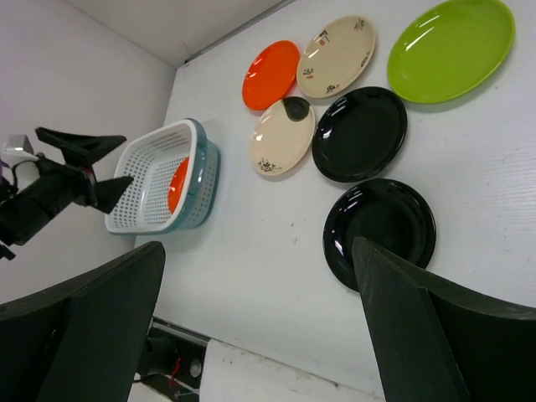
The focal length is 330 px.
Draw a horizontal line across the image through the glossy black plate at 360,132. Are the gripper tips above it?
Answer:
No.
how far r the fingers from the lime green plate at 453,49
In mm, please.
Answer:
Close to 428 millimetres.
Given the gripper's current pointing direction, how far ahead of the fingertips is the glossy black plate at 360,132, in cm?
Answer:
30.9 centimetres or so.
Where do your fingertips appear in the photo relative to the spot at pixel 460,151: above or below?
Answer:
The fingertips appear below the spot at pixel 460,151 in the photo.
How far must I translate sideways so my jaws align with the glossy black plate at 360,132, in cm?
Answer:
14.0 centimetres to the right, more or less.
